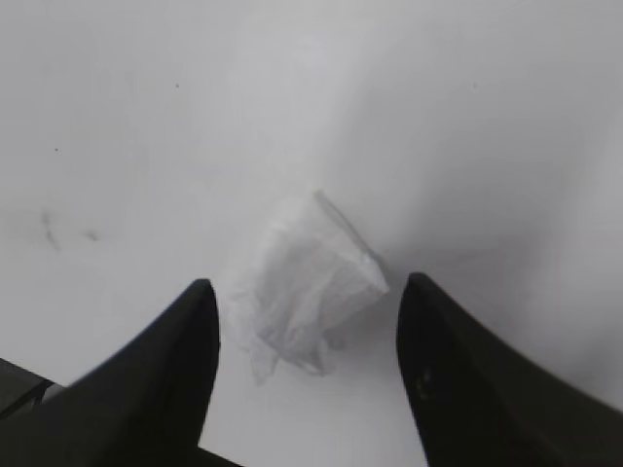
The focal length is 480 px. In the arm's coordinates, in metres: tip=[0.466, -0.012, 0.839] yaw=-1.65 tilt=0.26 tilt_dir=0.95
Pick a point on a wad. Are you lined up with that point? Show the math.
Wad: at (307, 286)
Where the gripper would land: (341, 239)
Gap right in the image ≈ -0.012 m
Gap up in the image ≈ -0.020 m
Image right, in the arm's axes = (cos(yaw), sin(yaw)) = (cos(-1.65), sin(-1.65)) = (-0.079, -0.997)
Image up, in the arm's axes = (-sin(yaw), cos(yaw)) = (0.997, -0.079)
Move = gap right × image right + gap up × image up = -0.012 × (-0.079, -0.997) + (-0.020) × (0.997, -0.079) = (-0.019, 0.014) m
New position = tip + move = (0.466, -0.012) + (-0.019, 0.014) = (0.447, 0.002) m
Distance to move = √((-0.019)² + 0.014²) = 0.024 m
Lined up (within 0.02 m)? 0.024 ≥ 0.02, so no
